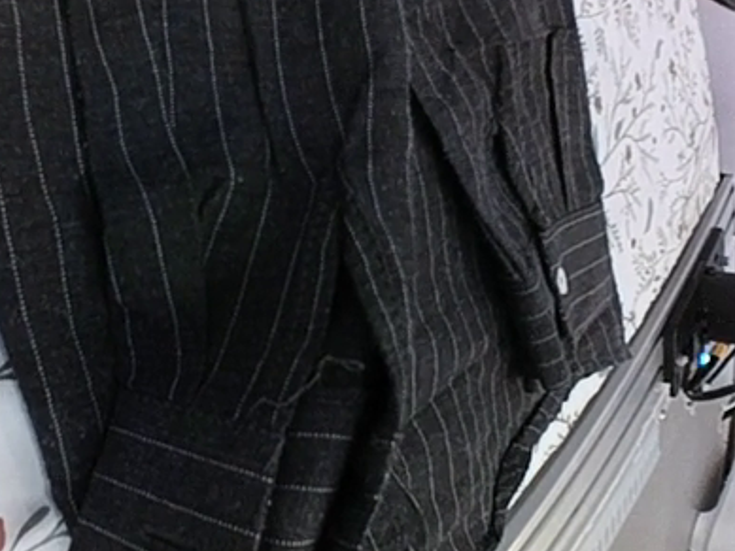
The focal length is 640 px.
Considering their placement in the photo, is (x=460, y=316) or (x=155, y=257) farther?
(x=460, y=316)

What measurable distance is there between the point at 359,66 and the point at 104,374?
0.094 meters

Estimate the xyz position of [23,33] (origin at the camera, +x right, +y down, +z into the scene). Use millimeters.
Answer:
(-70, -52, 115)

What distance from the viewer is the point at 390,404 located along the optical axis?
0.422ft

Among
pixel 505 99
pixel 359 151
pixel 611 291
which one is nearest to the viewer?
pixel 359 151

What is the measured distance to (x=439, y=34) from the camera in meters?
0.216

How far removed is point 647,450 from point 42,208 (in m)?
0.472

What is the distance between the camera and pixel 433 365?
0.215 m

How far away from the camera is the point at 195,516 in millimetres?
117

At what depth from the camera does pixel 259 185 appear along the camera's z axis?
14.7cm

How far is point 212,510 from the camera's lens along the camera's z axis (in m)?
0.116

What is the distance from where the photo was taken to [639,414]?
43.8 centimetres

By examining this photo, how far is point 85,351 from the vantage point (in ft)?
0.432

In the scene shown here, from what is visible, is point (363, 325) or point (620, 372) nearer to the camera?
point (363, 325)

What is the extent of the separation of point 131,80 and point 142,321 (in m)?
0.055

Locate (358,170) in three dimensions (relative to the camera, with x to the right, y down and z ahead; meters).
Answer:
(-0.002, -0.024, 0.145)

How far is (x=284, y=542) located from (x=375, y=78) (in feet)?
0.344

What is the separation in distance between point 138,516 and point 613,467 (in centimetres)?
36.8

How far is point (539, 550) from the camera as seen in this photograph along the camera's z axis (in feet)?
1.109

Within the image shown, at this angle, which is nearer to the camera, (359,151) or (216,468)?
(216,468)

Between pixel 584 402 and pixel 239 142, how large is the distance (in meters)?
0.280

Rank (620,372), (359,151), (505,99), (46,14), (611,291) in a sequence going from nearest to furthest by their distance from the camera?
1. (46,14)
2. (359,151)
3. (505,99)
4. (611,291)
5. (620,372)

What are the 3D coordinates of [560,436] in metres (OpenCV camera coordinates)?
(0.106, 0.086, 0.334)
